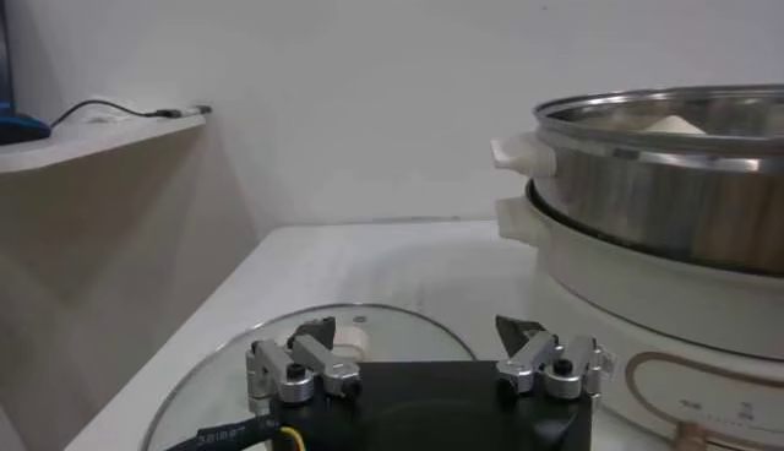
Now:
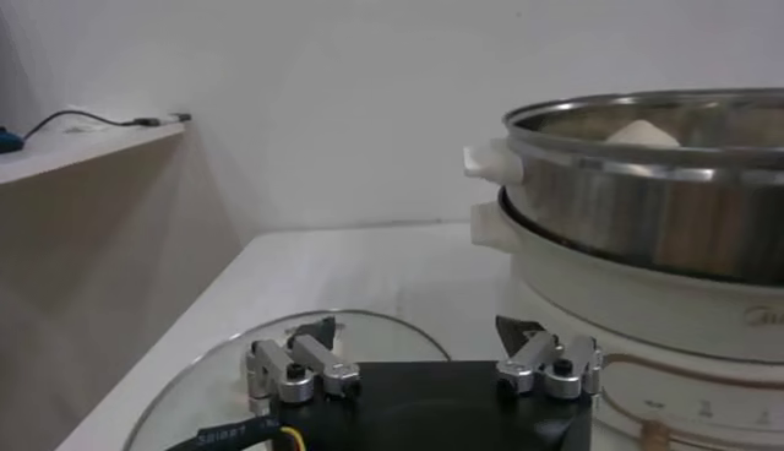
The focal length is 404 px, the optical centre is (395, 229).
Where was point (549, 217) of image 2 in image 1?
[583, 210]
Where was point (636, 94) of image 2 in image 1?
[670, 90]
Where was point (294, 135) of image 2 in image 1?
[314, 129]
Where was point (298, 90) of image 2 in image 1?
[318, 83]
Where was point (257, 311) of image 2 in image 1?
[276, 303]
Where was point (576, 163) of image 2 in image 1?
[611, 153]
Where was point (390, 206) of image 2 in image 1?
[407, 202]
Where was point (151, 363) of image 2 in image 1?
[171, 351]
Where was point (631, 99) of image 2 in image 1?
[665, 95]
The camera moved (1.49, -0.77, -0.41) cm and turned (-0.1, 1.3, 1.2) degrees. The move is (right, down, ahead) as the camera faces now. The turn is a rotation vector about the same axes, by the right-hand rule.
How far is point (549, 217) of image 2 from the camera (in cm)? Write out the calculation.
Same point in image 1: (583, 210)
Lens distortion: small
Without the rotation = (583, 210) rotated by (0.1, -1.3, -1.2) degrees = (572, 206)
Shift in x = 572 - 549 = 23 px
Pixels from centre = 572 - 395 = 177 px
Depth = (focal length * move right - pixels from centre * move ahead) / shift = (404 * 1.49 - 177 * (-0.41)) / 23 = (601.96 - (-72.57)) / 23 = 674.53 / 23 = 29.3 cm
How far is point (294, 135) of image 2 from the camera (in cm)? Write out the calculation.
Same point in image 1: (314, 129)
Lens distortion: small
Without the rotation = (314, 129) rotated by (0.1, -1.3, -1.2) degrees = (302, 130)
Shift in x = 302 - 294 = 8 px, too small to triangulate
Depth by eye ≈ 68.3 cm
